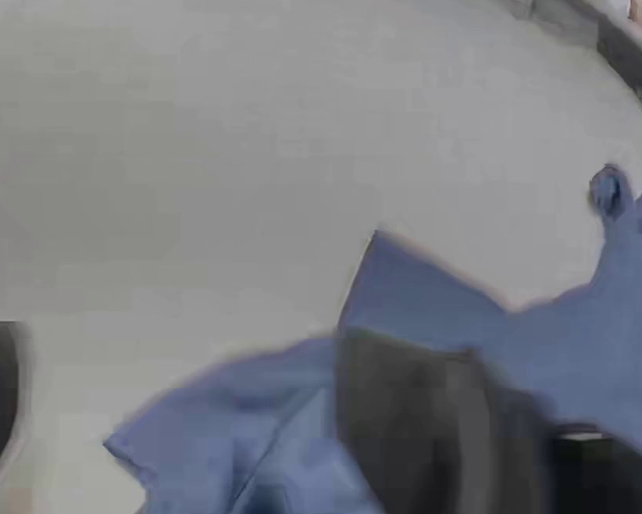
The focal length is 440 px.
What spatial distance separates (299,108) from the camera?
382 millimetres

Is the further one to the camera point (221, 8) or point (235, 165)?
point (221, 8)

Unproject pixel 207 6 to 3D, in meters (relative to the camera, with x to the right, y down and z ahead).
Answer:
(-0.125, -0.297, 0.457)

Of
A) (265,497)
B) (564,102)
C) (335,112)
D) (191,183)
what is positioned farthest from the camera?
(564,102)

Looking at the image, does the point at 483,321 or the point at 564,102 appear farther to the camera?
the point at 564,102

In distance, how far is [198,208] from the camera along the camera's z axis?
0.280 m

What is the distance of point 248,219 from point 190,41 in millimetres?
237

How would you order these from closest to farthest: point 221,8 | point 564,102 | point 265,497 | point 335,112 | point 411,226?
point 265,497, point 411,226, point 335,112, point 221,8, point 564,102

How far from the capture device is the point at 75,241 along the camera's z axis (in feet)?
0.764

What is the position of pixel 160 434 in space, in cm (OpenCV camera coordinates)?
(-6.7, 8.6, 19.1)

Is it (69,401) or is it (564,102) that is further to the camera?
(564,102)

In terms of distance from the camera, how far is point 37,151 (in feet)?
0.841

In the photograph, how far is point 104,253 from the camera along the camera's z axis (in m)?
0.237

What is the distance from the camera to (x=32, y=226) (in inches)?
8.90

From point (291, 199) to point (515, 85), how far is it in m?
0.463

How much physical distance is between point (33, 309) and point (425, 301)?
23.9 centimetres

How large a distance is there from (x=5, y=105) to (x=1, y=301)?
0.177 m

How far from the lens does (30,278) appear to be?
209 millimetres

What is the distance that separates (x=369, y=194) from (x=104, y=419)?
0.243 meters

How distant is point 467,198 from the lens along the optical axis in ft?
1.269

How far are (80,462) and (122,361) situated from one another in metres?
0.056

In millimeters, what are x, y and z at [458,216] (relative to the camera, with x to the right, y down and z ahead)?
(115, -28, 366)

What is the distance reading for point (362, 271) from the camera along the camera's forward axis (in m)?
0.299
